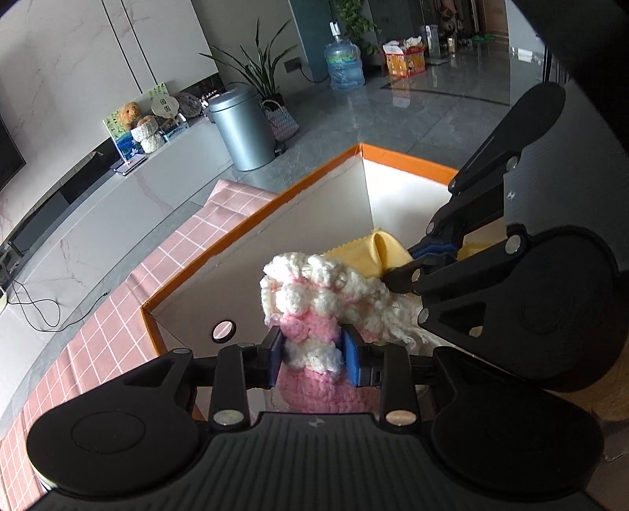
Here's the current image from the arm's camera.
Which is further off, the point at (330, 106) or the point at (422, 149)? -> The point at (330, 106)
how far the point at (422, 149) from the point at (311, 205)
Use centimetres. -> 113cm
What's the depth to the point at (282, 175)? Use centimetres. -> 129cm
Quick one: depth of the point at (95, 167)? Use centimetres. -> 112cm
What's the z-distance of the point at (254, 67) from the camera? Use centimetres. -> 141cm
